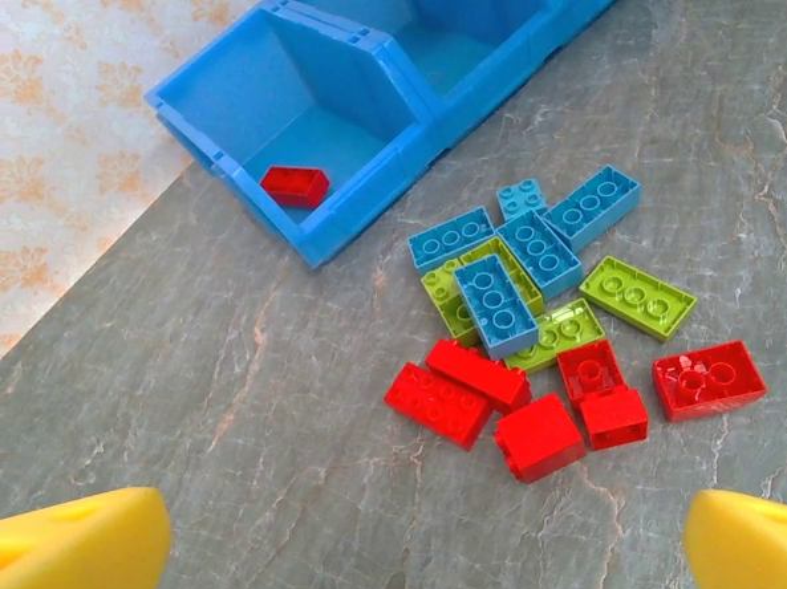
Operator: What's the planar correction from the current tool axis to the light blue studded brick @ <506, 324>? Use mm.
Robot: Move the gripper 50 mm right and 71 mm down.
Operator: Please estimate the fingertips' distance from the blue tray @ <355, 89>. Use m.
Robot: About 0.448 m straight-line.
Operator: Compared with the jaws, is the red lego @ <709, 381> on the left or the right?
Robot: Right for the red lego @ <709, 381>.
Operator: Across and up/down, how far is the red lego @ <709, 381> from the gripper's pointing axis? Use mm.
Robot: The sideways and vertical offset from the gripper's axis to the red lego @ <709, 381> is 154 mm right and 81 mm down.
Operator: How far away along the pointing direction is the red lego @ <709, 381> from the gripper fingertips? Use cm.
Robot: Approximately 17.2 cm.
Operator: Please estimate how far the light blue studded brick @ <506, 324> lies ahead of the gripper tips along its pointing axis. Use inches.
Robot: 8.7 in ahead.
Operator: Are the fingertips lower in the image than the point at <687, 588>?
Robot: No.
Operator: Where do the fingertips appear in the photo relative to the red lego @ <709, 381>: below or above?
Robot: In the photo, the fingertips are below the red lego @ <709, 381>.
